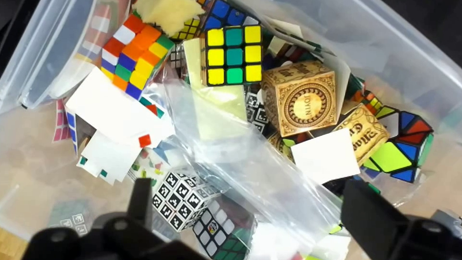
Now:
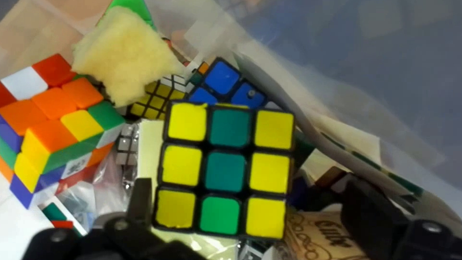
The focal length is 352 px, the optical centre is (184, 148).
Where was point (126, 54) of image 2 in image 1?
[174, 9]
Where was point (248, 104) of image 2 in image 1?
[238, 22]
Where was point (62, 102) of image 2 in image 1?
[145, 40]
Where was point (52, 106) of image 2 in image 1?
[142, 43]
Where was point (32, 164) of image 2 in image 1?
[142, 74]
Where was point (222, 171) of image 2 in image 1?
[233, 56]
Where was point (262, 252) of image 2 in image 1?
[256, 93]
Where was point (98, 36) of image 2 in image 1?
[157, 2]
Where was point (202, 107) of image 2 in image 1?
[221, 29]
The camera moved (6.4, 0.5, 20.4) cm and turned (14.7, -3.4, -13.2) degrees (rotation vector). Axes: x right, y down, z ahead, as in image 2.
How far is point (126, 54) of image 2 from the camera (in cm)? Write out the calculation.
Match in image 1: (174, 9)
Lens distortion: small
Without the rotation = (174, 9) rotated by (-14.7, 3.4, 13.2) degrees = (215, 108)
Disparity in x = 215 − 126 = 89 px
Pixels from centre = 215 − 184 = 31 px
Depth = (focal length × move right − pixels from centre × move ahead) / disparity = (352 × 6.4 − 31 × 20.4) / 89 = (2252.8 − 632.4) / 89 = 1620.4 / 89 = 18.2 cm
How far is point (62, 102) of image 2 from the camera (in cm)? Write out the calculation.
Match in image 1: (145, 40)
Lens distortion: small
Without the rotation = (145, 40) rotated by (-14.7, 3.4, 13.2) degrees = (182, 130)
Disparity in x = 182 − 62 = 120 px
Pixels from centre = 182 − 184 = -2 px
Depth = (focal length × move right − pixels from centre × move ahead) / disparity = (352 × 6.4 − (-2) × 20.4) / 120 = (2252.8 − (-40.8)) / 120 = 2293.6 / 120 = 19.1 cm
